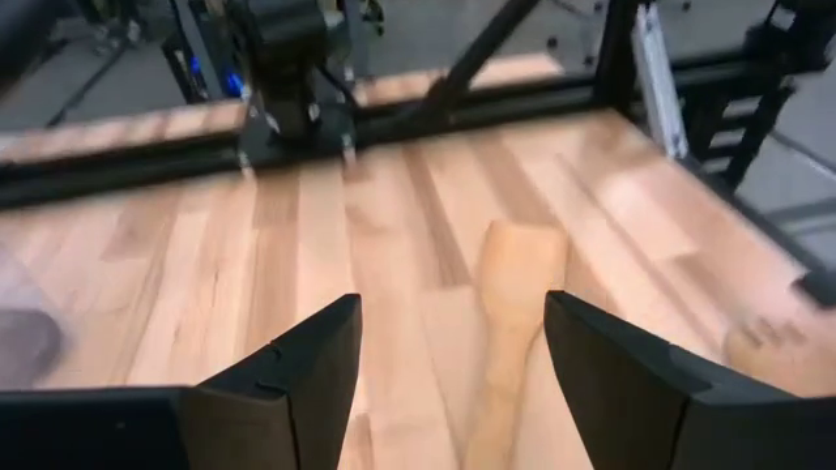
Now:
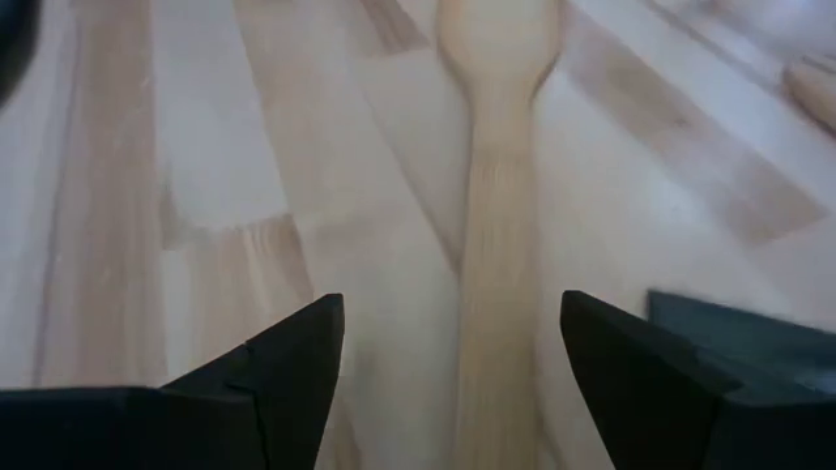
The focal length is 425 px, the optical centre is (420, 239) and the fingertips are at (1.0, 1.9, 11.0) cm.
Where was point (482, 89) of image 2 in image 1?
[498, 335]
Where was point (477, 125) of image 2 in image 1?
[490, 363]
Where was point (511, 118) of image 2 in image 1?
[513, 361]
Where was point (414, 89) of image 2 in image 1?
[456, 323]
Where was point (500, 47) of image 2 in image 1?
[517, 299]
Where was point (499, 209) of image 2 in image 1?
[492, 432]
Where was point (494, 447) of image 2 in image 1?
out of view
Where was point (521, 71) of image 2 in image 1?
[525, 324]
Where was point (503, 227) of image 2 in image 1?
[492, 447]
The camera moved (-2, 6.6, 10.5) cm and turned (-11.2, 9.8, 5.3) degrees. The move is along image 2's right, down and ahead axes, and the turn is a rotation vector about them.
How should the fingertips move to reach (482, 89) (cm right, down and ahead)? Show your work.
Match in image 1: (498, 335)
Lens distortion: small
With the camera's turn undone = (498, 335) rotated by (11.2, -9.8, -5.3) degrees = (428, 245)
Shift in y = 245 - 89 = 156 px
Pixels from centre = 245 - 239 = 6 px
Depth = (focal length × move down - pixels from centre × move ahead) / shift = (425 × 6.6 - 6 × 10.5) / 156 = (2805 - 63) / 156 = 2742 / 156 = 17.6 cm
Right of the camera = (x - centre x) × depth / focal length = (482 - 420) × 17.6 / 425 = 2.6 cm
Down from the camera = (y - centre y) × depth / focal length = (89 - 239) × 17.6 / 425 = -6.2 cm
Offset = (right, down, depth) - fingertips = (2.6, -6.2, 17.6) - (1.0, 1.9, 11.0) = (1.6, -8.1, 6.6) cm
Between the fingers? no
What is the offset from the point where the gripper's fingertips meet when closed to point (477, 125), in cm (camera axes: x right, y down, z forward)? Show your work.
Match in image 1: (490, 363)
Lens distortion: small
With the camera's turn undone = (490, 363) rotated by (11.2, -9.8, -5.3) degrees = (422, 272)
Shift in y = 272 - 125 = 147 px
Pixels from centre = 272 - 239 = 33 px
Depth = (focal length × move down - pixels from centre × move ahead) / shift = (425 × 6.6 - 33 × 10.5) / 147 = (2805 - 346.5) / 147 = 2458.5 / 147 = 16.7 cm
Right of the camera = (x - centre x) × depth / focal length = (477 - 420) × 16.7 / 425 = 2.2 cm
Down from the camera = (y - centre y) × depth / focal length = (125 - 239) × 16.7 / 425 = -4.5 cm
Offset = (right, down, depth) - fingertips = (2.2, -4.5, 16.7) - (1.0, 1.9, 11.0) = (1.2, -6.4, 5.7) cm
Between the fingers? no
